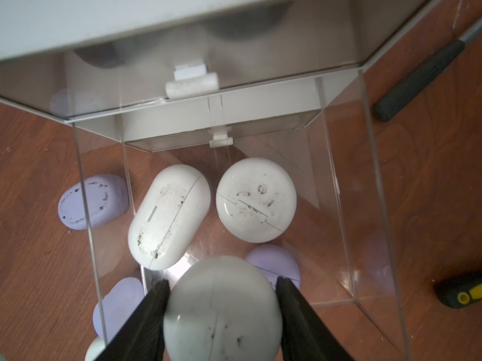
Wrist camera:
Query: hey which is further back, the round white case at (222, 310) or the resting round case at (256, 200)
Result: resting round case
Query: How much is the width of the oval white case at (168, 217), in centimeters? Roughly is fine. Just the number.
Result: 4
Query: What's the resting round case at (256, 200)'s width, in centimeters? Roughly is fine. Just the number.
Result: 5
